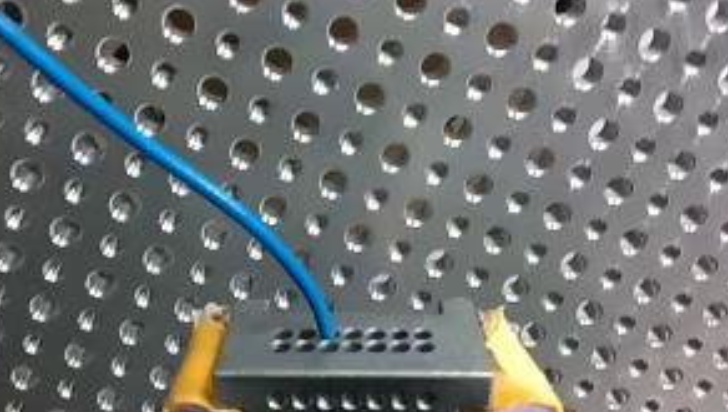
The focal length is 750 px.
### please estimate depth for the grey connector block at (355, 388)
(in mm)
107 mm

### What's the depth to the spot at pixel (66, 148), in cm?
21.5 cm

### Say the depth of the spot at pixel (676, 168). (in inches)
9.6 in

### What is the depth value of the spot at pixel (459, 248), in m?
0.242 m

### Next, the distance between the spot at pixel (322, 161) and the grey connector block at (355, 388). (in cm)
12.5 cm

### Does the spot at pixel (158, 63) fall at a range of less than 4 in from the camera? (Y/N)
N

